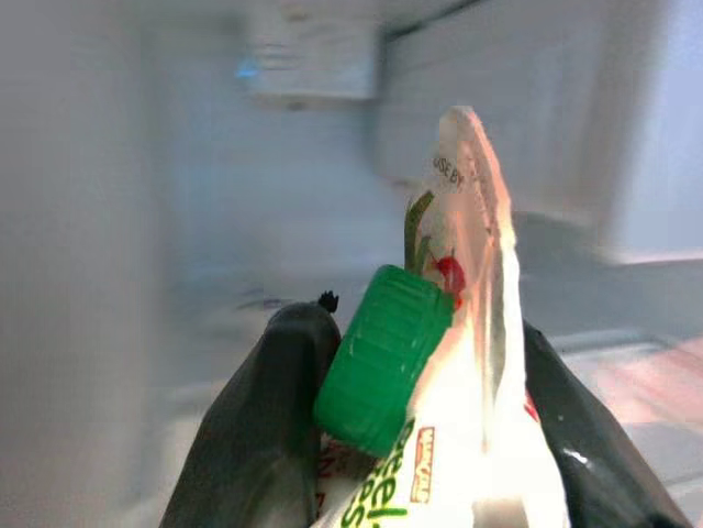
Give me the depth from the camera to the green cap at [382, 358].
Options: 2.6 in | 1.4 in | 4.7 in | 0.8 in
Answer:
2.6 in
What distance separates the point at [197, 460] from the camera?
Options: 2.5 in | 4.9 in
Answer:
2.5 in
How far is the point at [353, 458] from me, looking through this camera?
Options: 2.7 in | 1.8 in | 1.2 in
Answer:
2.7 in
